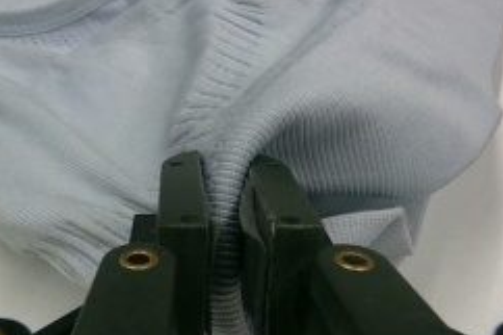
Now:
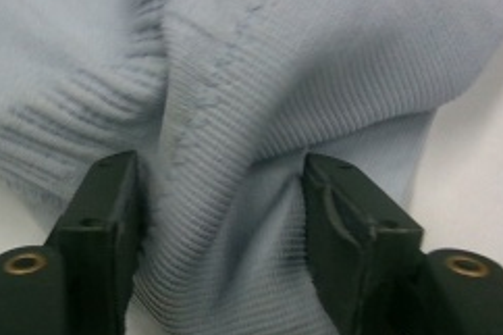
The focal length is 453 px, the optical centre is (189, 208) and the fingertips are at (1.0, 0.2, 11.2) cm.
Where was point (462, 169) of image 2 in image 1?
[439, 276]
